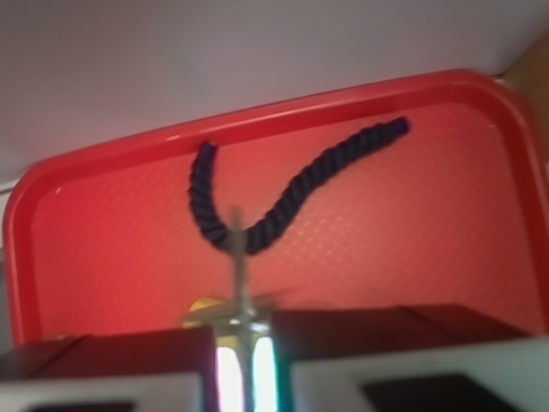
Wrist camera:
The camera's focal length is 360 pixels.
- The red tray at (81, 281) from the spot at pixel (321, 265), distance? [inches] Answer in a sentence.
- distance from the red tray at (81, 281) to the spot at pixel (321, 265) is roughly 7.4 inches
